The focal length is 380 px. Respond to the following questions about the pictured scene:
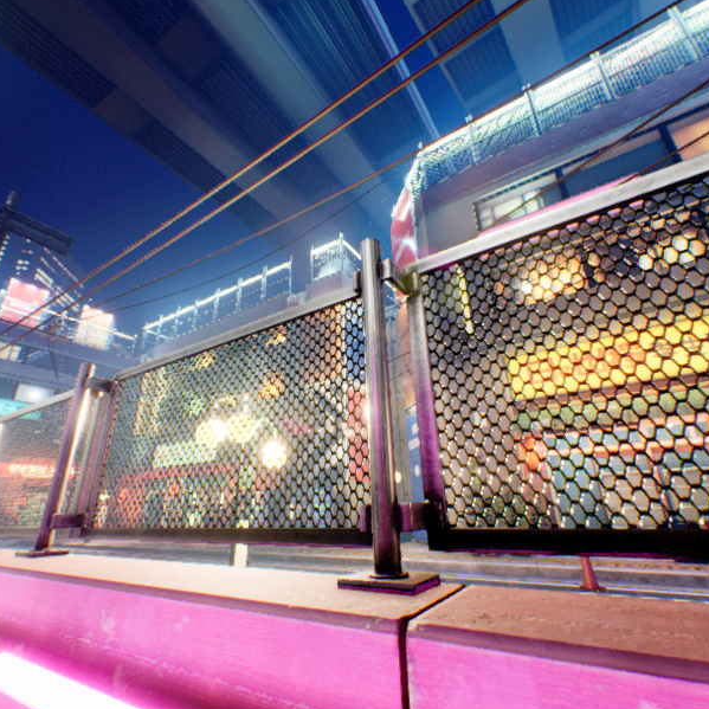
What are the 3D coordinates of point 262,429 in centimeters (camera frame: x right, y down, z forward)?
(-491, 396, 2013)

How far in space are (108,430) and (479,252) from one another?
280 cm

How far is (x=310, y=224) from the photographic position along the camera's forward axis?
33.2m

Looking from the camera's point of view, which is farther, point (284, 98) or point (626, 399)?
point (284, 98)

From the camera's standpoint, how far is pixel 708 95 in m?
10.5

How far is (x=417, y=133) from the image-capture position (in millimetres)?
27212

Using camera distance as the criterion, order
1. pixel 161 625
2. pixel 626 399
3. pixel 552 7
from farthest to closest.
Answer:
pixel 552 7, pixel 626 399, pixel 161 625

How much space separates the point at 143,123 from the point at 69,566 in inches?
1246

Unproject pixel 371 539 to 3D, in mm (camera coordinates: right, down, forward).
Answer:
(63, 702, 1442)

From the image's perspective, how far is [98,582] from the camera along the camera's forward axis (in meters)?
1.48

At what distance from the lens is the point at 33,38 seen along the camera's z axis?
69.1 feet

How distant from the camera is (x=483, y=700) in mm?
709

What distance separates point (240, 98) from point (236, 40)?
4.44 metres

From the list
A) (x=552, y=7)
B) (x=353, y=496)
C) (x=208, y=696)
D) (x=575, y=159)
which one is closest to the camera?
(x=208, y=696)

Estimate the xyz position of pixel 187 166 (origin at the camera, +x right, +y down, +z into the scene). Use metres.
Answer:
(-12.90, -14.55, 29.20)

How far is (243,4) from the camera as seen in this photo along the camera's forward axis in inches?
730

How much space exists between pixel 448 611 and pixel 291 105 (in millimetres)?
27808

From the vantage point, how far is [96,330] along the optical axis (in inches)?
1490

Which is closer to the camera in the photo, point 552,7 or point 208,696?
point 208,696

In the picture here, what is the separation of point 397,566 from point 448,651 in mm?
424

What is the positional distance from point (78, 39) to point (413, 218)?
20.5 m

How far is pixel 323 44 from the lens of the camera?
21.7 meters
